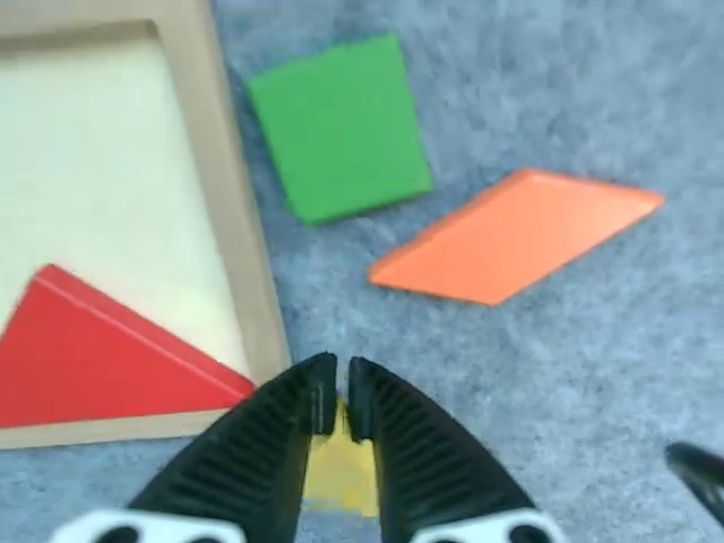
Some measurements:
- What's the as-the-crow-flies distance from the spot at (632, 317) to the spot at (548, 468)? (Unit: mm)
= 61
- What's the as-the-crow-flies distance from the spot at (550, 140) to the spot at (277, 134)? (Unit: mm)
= 65
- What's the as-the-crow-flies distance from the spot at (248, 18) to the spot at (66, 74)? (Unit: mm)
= 44
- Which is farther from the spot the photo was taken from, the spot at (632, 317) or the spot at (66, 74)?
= spot at (632, 317)
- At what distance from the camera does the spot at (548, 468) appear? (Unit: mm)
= 171
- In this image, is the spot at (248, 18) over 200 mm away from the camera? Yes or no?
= no
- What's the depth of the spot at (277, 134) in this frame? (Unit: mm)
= 115
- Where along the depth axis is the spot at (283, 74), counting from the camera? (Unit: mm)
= 110
